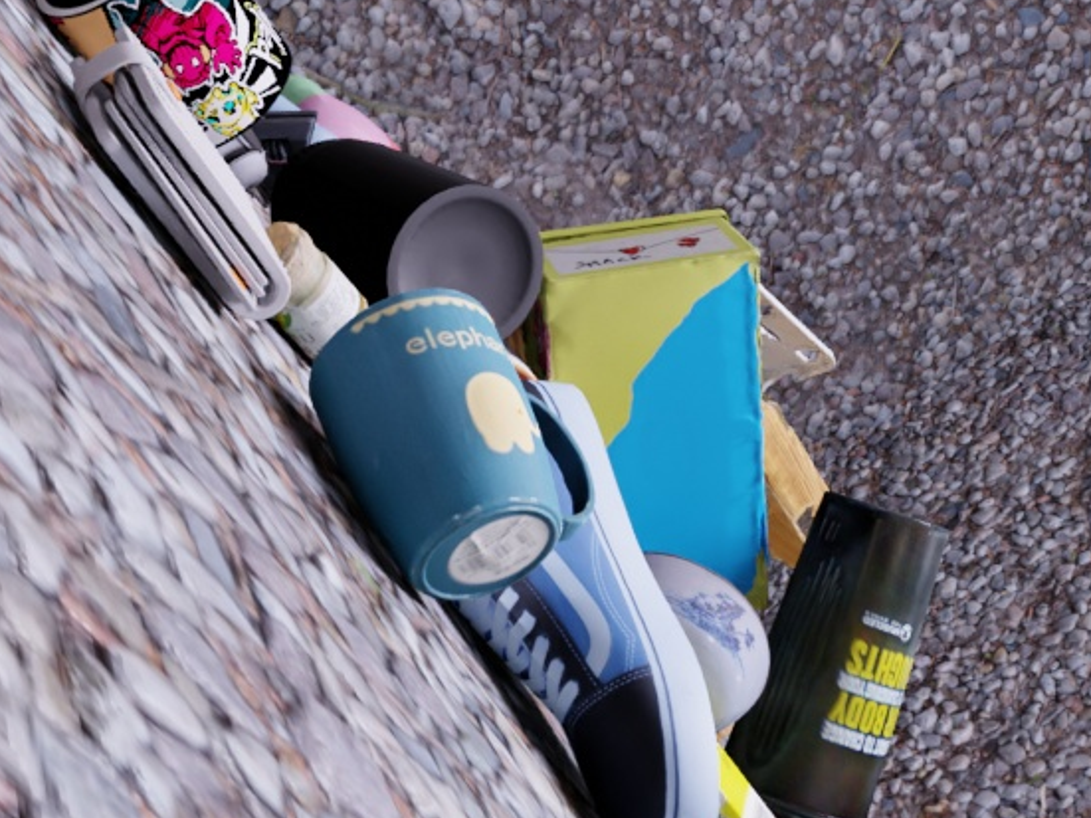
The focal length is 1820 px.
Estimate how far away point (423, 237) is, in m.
0.934
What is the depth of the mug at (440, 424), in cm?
73.2
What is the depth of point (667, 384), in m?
0.957
